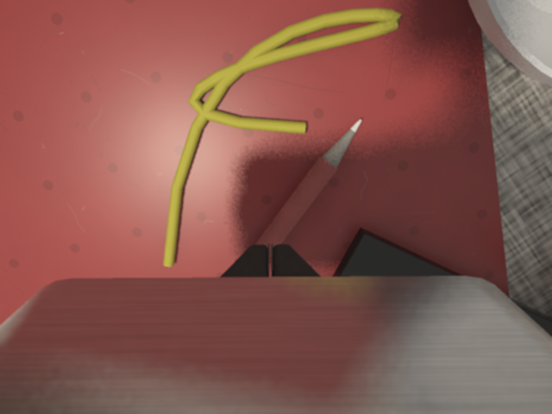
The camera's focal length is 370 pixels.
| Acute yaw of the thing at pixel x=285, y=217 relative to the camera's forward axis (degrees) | 34° |
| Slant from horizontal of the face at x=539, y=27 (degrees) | 27° |
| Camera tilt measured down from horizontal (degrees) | 75° |
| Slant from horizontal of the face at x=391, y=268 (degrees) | 0° |
